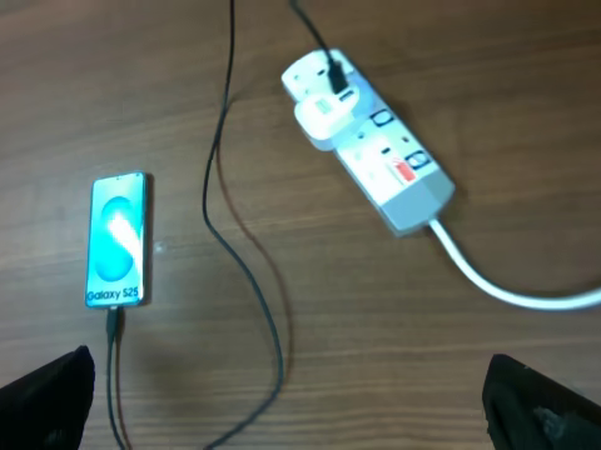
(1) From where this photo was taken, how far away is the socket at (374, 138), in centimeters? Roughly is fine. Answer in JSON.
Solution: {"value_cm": 38}
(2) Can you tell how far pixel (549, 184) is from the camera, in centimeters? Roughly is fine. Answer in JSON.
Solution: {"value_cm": 36}
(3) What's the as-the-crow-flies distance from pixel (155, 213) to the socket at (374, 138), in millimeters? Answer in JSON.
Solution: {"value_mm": 243}
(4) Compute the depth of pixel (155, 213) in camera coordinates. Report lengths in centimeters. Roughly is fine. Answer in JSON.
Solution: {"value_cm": 44}
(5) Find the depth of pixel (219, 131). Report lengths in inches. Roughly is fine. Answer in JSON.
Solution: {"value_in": 18}
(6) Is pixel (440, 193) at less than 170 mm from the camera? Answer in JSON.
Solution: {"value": false}
